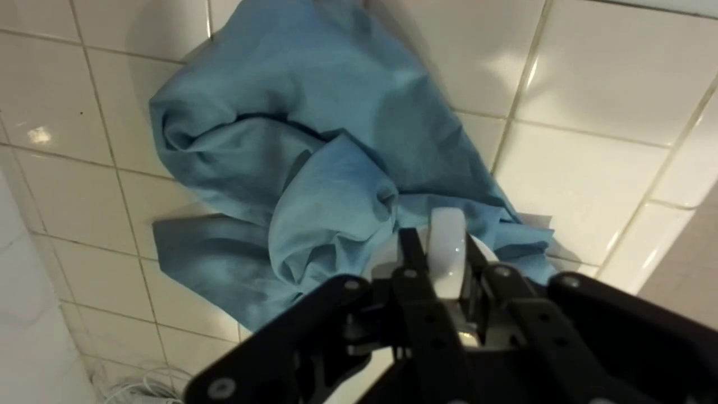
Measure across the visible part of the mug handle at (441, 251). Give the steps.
True size ≈ 1.3 cm
Edges: (427, 251), (465, 253)
Size in the image = √((465 − 427)² + (253 − 251)²) = 38 px
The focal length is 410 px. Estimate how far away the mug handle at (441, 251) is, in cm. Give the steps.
Depth = focal length × true size / size in the image = 410 × 1.3 / 38 = 14.0 cm
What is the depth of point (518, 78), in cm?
27.3
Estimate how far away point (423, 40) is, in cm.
27.2
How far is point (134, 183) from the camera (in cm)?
39.3
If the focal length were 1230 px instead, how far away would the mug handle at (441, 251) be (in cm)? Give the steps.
Depth = focal length × true size / size in the image = 1230 × 1.3 / 38 = 42.1 cm
